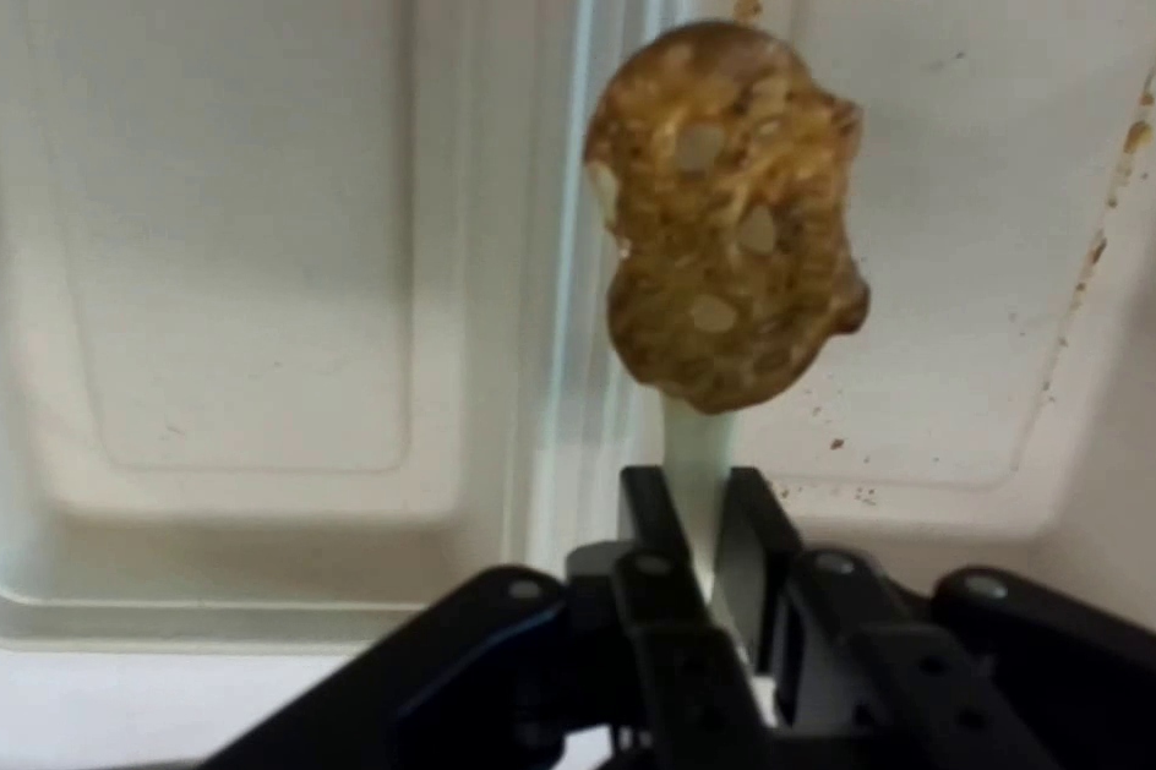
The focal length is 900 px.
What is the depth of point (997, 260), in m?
0.219
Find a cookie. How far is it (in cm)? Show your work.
Pixel: (732, 219)
Edge pixels: (606, 221), (847, 210)
Size in the image = sqrt((847 - 606)**2 + (221 - 210)**2) = 241 px
Actual size ~ 3.7 cm
Distance = focal length * actual size / size in the image = 900 * 3.7 / 241 = 13.8 cm
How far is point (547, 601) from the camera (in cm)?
11.7
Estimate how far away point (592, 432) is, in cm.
19.6
